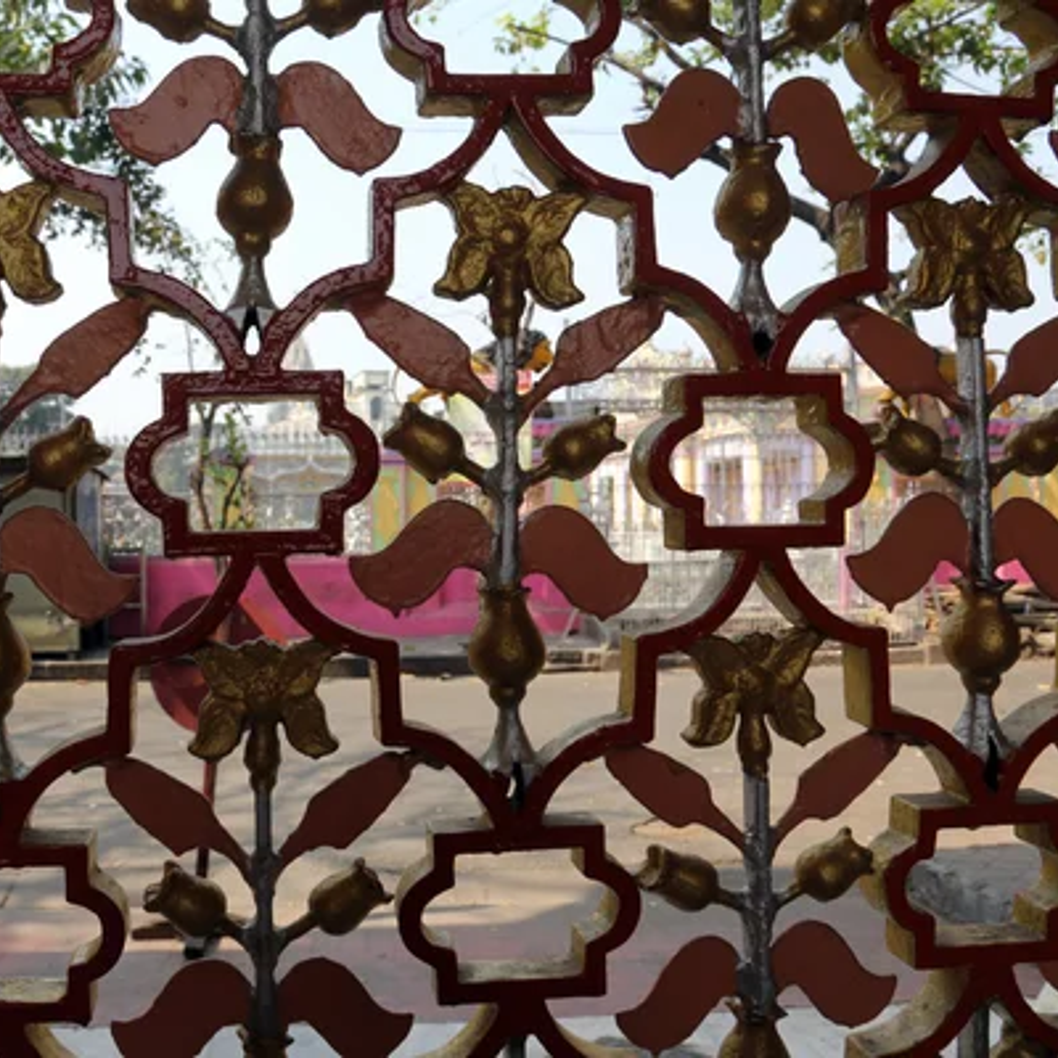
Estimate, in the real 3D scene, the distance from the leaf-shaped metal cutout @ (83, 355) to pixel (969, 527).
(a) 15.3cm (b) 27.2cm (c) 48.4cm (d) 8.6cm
c

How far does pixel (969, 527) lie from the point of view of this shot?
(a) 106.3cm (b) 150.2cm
a

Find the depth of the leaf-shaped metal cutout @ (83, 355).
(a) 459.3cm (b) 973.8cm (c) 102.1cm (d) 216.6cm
c

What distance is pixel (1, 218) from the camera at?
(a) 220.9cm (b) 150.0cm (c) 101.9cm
c

